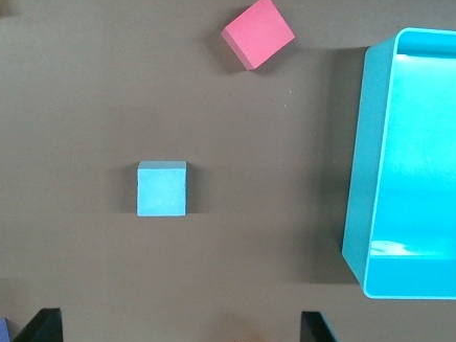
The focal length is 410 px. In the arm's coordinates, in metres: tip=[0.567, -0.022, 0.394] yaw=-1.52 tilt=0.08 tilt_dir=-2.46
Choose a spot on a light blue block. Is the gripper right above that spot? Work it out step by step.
Light blue block: pixel (161, 179)
Where the gripper would land: (187, 172)
Gap right in the image ≈ -0.031 m
Gap up in the image ≈ -0.006 m
Image right, in the arm's axes = (cos(yaw), sin(yaw)) = (cos(-1.52), sin(-1.52)) = (0.051, -0.999)
Image up, in the arm's axes = (-sin(yaw), cos(yaw)) = (0.999, 0.051)
Move = gap right × image right + gap up × image up = -0.031 × (0.051, -0.999) + (-0.006) × (0.999, 0.051) = (-0.008, 0.031) m
Goal = tip + move = (0.567, -0.022) + (-0.008, 0.031) = (0.559, 0.009) m
Length of the move = √((-0.008)² + 0.031²) = 0.032 m
Lined up (within 0.02 m)? 0.032 ≥ 0.02, so no
